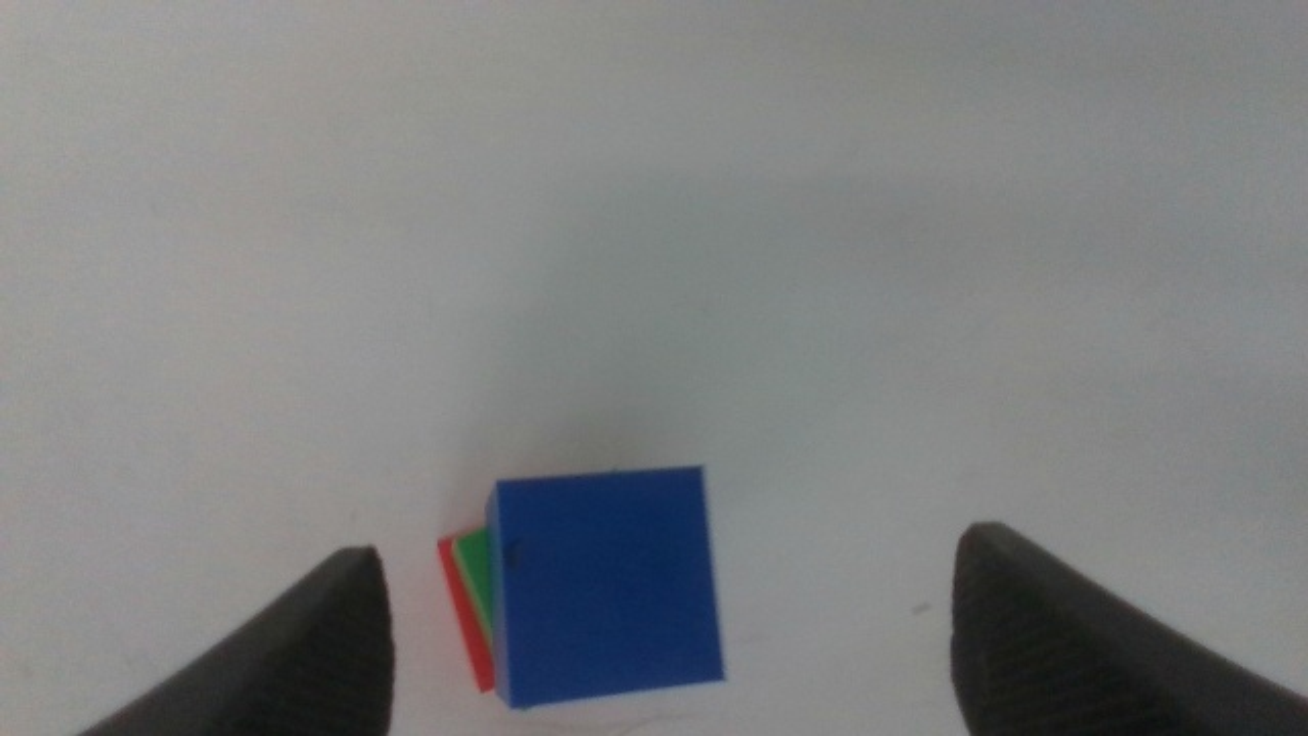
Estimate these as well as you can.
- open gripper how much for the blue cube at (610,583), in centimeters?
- About 5 cm
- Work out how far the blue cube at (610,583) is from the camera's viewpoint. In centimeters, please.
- About 22 cm
